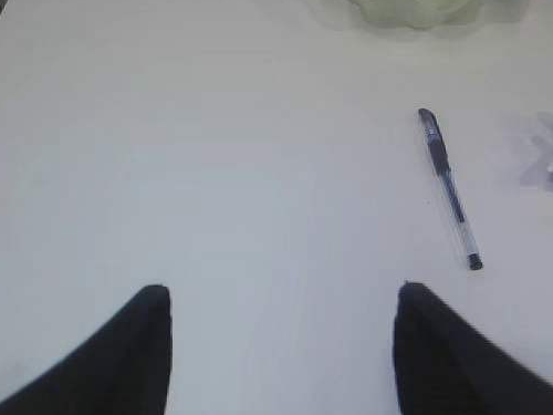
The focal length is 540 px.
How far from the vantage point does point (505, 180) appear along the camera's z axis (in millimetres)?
426

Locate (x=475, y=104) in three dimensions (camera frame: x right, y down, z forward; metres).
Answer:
(0.173, -0.090, 0.475)

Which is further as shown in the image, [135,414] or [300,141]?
[300,141]

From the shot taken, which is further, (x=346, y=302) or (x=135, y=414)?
(x=346, y=302)

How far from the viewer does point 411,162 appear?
440 mm

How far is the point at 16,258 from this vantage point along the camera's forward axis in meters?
0.399

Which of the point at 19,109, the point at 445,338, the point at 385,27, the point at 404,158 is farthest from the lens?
the point at 385,27

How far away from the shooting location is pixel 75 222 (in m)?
0.416

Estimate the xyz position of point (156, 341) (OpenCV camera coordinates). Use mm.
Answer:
(-23, 26, 108)

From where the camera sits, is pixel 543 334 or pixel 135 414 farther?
pixel 543 334

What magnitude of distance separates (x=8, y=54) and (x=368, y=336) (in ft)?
1.442

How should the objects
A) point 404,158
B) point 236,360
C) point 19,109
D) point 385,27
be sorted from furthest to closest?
point 385,27 → point 19,109 → point 404,158 → point 236,360

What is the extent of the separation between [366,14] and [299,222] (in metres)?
0.252

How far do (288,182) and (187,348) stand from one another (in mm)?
150

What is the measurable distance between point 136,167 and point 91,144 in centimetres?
5.1

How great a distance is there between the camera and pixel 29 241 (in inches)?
16.03

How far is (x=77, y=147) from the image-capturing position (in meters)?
0.460

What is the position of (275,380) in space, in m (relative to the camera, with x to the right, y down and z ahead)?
(0.000, 0.106, 0.343)

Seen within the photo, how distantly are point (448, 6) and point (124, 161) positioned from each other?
14.29 inches

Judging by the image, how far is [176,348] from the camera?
0.357m

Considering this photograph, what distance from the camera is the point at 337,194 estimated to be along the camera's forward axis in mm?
424

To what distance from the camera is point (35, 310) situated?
0.375m

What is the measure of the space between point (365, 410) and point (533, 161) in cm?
24.2
